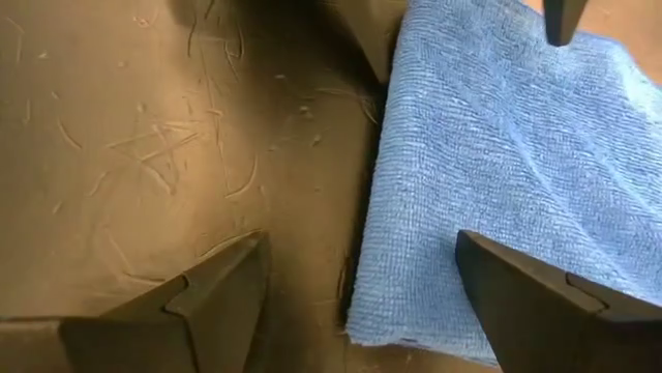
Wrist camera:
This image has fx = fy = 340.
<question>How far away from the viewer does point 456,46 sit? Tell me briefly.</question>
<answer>Around 0.123 m.</answer>
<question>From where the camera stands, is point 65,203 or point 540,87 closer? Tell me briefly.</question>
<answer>Point 65,203.</answer>
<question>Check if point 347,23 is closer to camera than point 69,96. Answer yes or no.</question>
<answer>no</answer>
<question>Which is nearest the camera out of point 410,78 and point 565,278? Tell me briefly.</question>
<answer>Point 565,278 is in front.</answer>
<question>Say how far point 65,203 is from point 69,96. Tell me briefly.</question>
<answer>0.031 m</answer>
